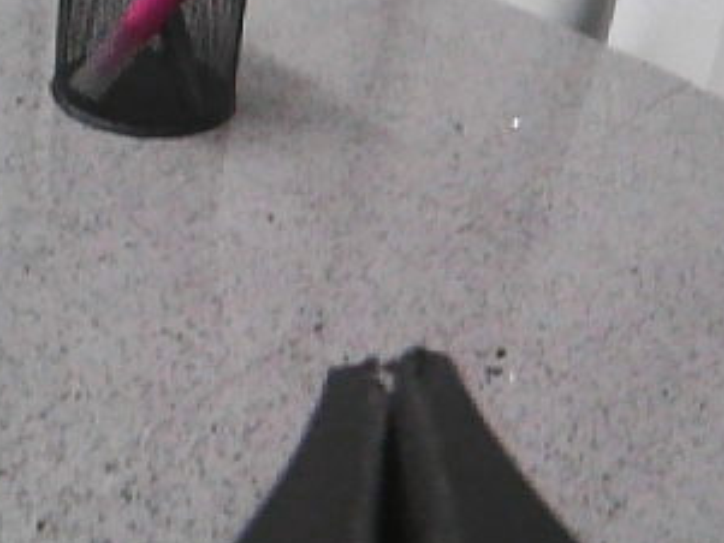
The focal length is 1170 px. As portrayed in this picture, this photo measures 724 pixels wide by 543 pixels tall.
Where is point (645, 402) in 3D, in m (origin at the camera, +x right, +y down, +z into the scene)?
(0.099, 0.045, 0.419)

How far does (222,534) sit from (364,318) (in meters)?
0.114

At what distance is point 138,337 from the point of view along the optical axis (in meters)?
0.399

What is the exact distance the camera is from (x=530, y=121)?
0.584 m

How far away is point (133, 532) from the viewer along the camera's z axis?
13.13 inches

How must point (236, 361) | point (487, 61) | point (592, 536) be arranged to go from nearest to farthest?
point (592, 536), point (236, 361), point (487, 61)

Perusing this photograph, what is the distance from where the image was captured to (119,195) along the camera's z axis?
1.526 feet

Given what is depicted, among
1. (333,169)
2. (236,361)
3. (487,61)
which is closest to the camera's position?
(236,361)

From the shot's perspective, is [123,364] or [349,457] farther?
[123,364]

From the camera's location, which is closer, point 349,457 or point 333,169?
point 349,457

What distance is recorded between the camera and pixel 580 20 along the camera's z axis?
0.707m

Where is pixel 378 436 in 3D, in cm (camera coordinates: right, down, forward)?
(0.1, 1.3, 9.7)

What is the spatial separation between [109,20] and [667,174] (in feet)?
0.888

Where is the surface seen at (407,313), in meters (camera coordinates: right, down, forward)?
(0.017, 0.015, 0.437)

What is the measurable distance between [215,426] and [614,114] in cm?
32.2

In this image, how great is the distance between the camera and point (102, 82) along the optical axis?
50.1 cm

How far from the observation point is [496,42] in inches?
25.89

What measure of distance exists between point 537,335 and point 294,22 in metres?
0.268

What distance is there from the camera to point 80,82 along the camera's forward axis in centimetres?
50.3

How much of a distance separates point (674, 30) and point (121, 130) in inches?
12.96

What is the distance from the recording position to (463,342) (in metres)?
0.429

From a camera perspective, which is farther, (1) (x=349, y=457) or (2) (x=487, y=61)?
(2) (x=487, y=61)

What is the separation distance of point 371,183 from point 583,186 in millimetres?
103
